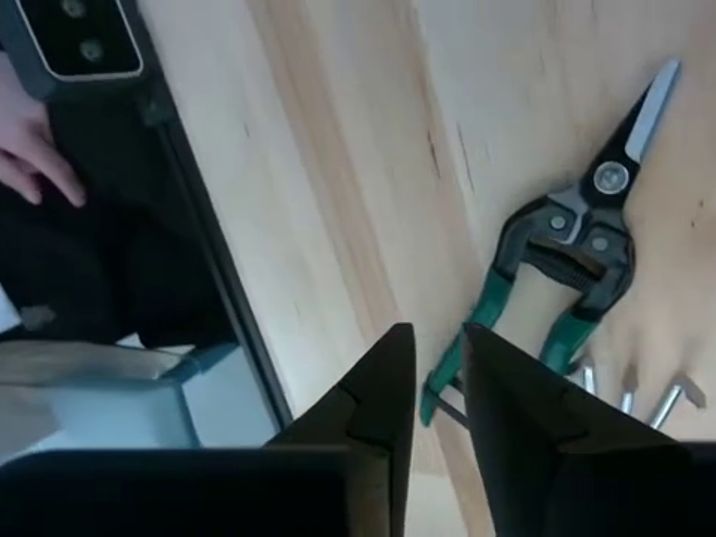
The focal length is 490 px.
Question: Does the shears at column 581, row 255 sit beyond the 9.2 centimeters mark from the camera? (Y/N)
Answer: Y

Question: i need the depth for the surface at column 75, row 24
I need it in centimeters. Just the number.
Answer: 21.8

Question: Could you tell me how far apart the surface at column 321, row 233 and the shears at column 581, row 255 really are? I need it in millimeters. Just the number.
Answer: 116

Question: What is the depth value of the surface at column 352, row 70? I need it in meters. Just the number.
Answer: 0.191

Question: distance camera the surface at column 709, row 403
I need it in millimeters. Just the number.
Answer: 158

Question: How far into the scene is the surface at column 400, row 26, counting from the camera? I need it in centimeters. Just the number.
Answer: 17.4

